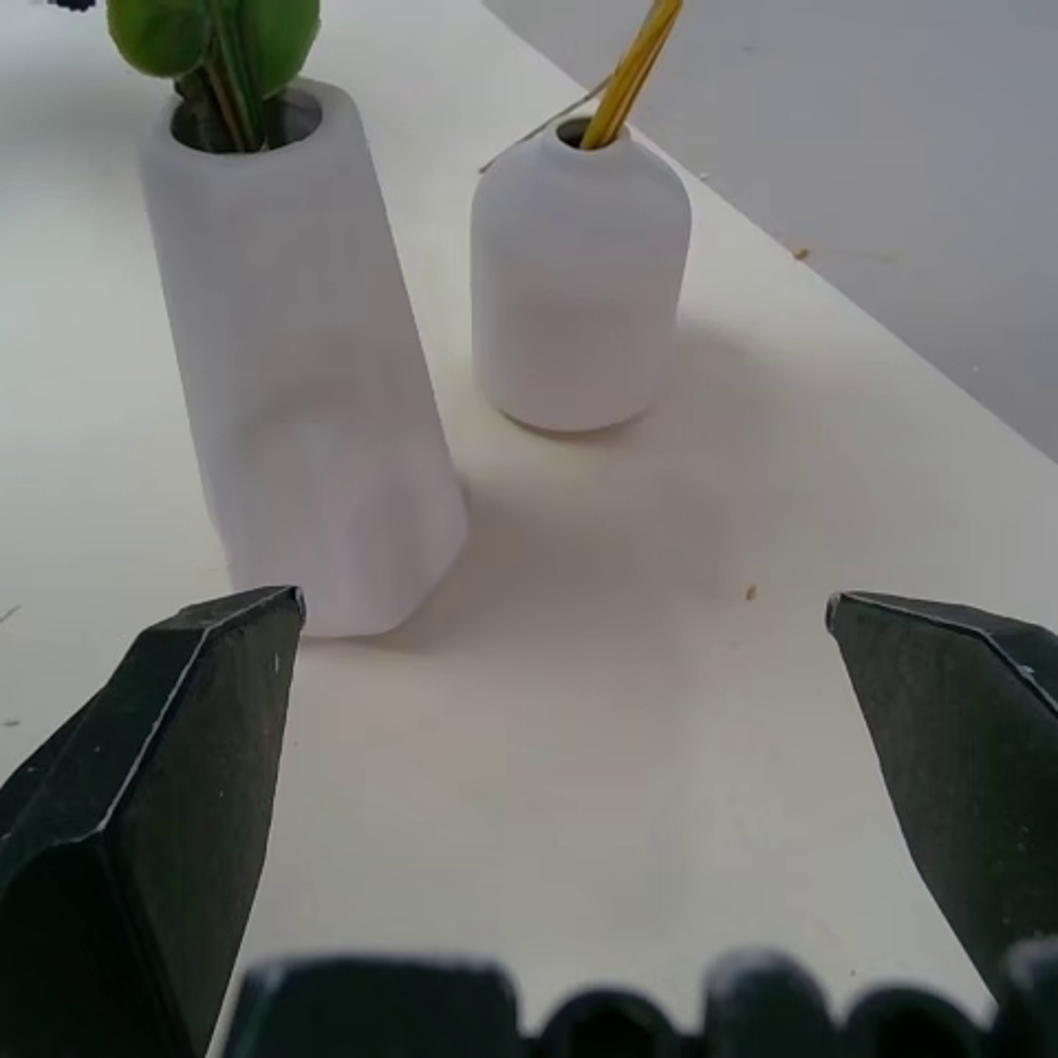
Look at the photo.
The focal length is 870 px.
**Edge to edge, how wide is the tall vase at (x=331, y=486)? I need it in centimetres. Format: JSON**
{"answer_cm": 5.5}

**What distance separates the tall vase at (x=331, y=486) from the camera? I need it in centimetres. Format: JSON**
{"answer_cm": 21.7}

